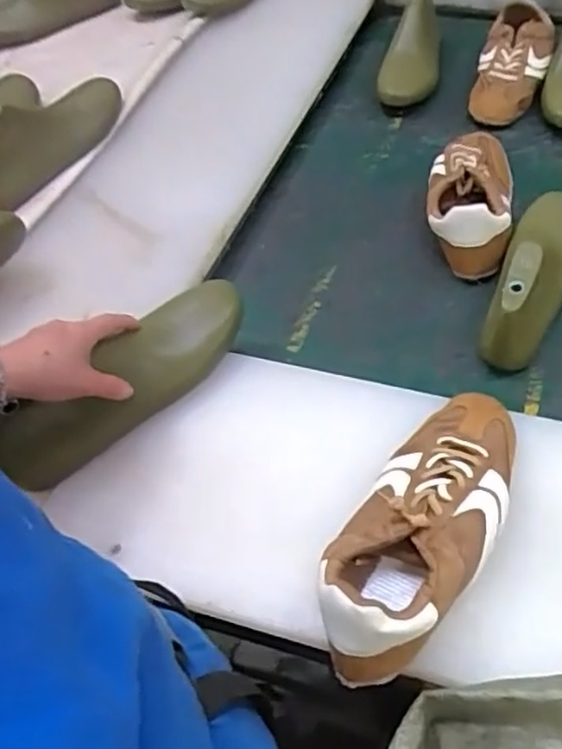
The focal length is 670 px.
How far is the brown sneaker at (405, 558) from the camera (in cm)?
52.5
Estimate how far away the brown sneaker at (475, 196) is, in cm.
82.6
